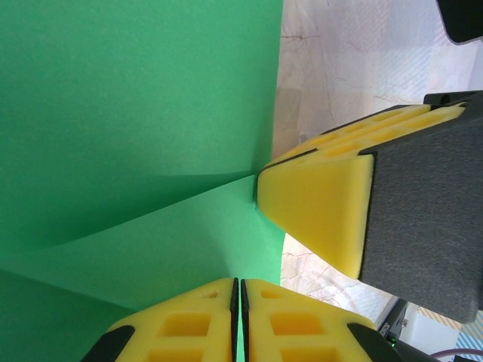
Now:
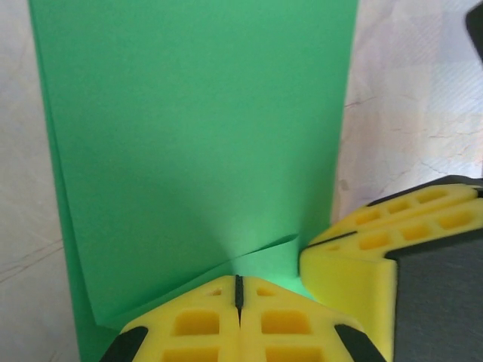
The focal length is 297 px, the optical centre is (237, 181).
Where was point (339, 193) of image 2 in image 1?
[279, 136]
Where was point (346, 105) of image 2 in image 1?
[286, 36]
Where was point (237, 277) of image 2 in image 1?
on the gripper
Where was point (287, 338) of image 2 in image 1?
on the gripper
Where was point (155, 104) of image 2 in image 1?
out of view
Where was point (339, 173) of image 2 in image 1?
[280, 113]
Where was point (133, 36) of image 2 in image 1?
out of view
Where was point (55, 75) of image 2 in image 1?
out of view
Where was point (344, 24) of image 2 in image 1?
out of view
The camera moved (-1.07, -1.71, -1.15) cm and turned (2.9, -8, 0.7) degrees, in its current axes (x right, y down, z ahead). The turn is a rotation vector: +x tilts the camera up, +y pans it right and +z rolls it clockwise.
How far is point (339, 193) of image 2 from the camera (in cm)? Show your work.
Same point in image 1: (279, 136)
Lens distortion: small
Corrected for the turn = (279, 136) rotated by (-2.9, 8, -0.7) degrees = (322, 149)
Parallax in y = 149 - 193 = -44 px
Pixels from centre = 149 - 181 = -32 px
Depth = (focal length × move down - pixels from centre × move ahead) / parallax = (297 × (-1.71) - (-32) × (-1.15)) / (-44) = (-507.87 - 36.8) / (-44) = -544.67 / (-44) = 12.4 cm
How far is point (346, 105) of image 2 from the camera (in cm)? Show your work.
Same point in image 1: (286, 36)
Lens distortion: small
Corrected for the turn = (286, 36) rotated by (-2.9, 8, -0.7) degrees = (326, 49)
Parallax in y = 49 - 105 = -56 px
Pixels from centre = 49 - 181 = -132 px
Depth = (focal length × move down - pixels from centre × move ahead) / parallax = (297 × (-1.71) - (-132) × (-1.15)) / (-56) = (-507.87 - 151.8) / (-56) = -659.67 / (-56) = 11.8 cm
